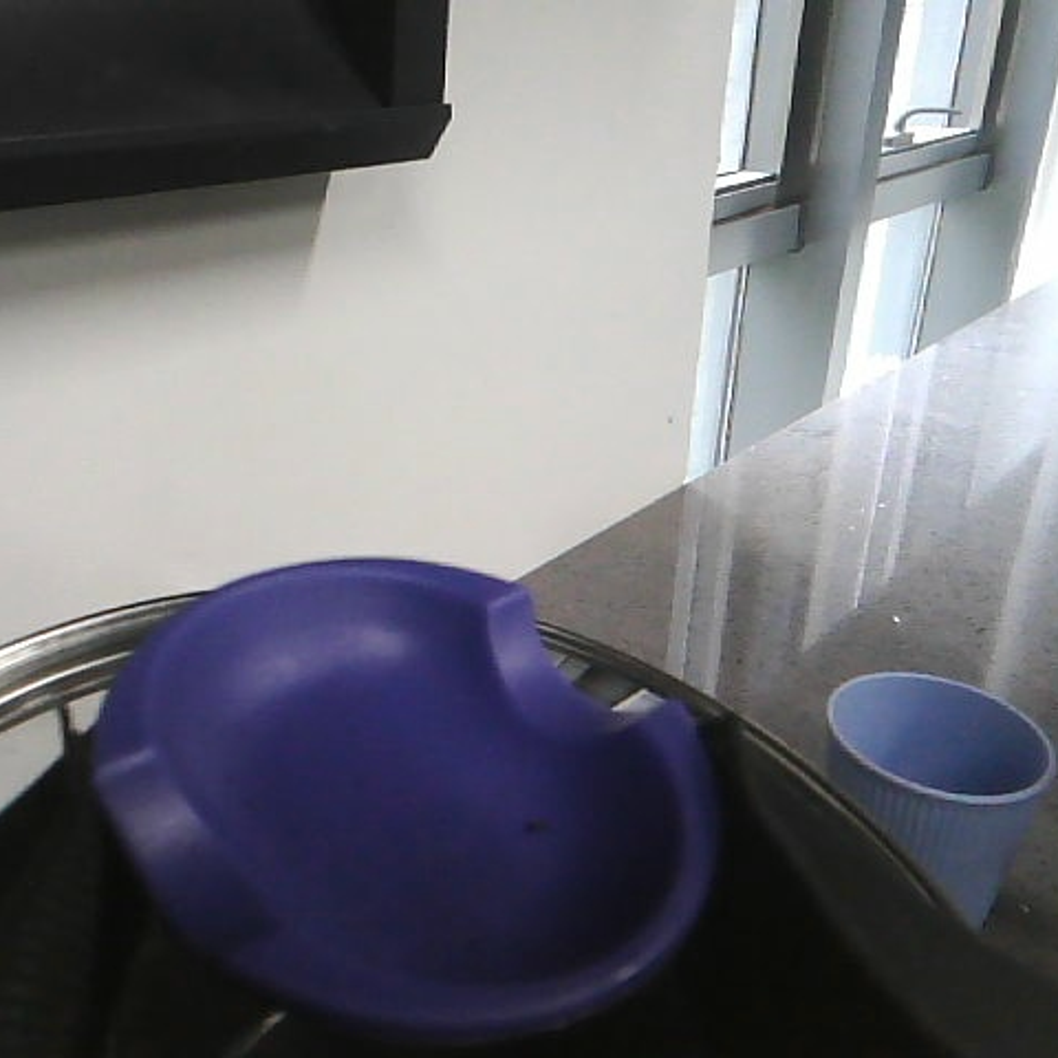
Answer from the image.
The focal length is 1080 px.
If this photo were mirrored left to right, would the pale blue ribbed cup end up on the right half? no
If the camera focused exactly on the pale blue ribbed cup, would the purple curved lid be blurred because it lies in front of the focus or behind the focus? in front of the focus
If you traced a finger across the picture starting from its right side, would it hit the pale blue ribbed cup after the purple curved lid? no
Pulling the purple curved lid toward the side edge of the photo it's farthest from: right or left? right
